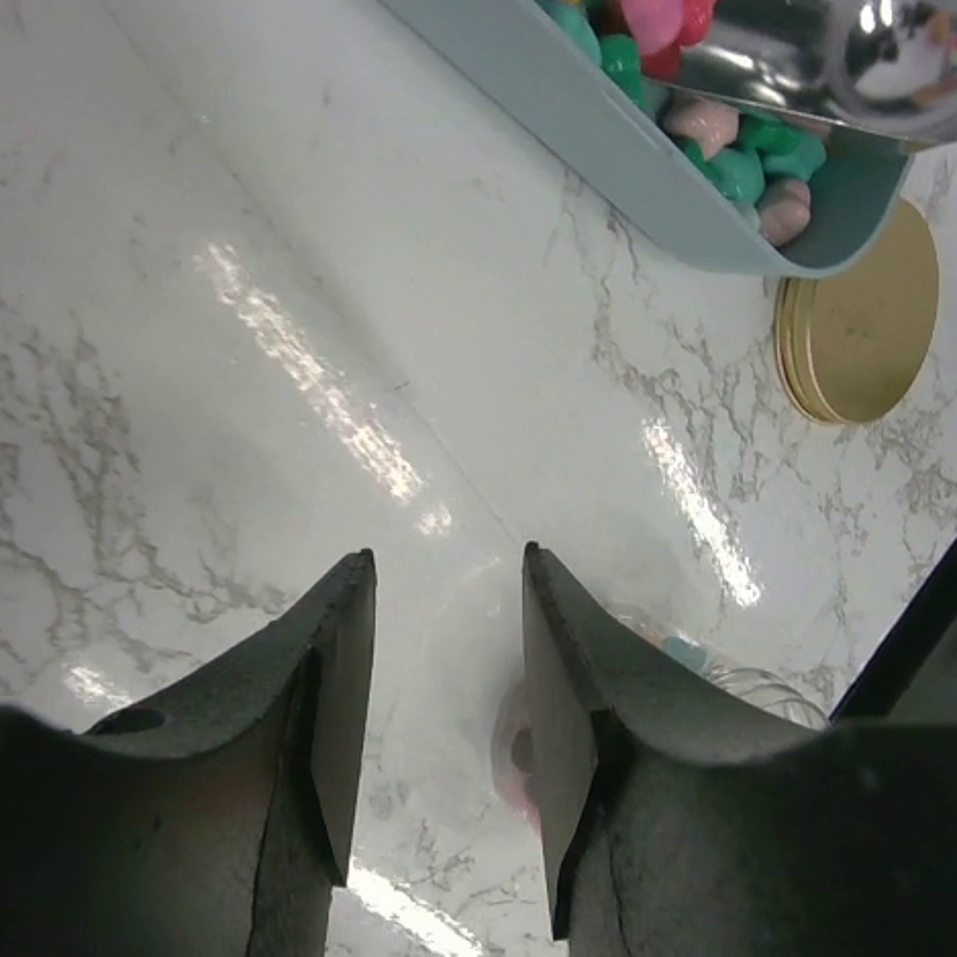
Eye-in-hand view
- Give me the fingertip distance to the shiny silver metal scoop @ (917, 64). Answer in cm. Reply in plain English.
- The fingertips are 17.1 cm from the shiny silver metal scoop @ (917, 64).
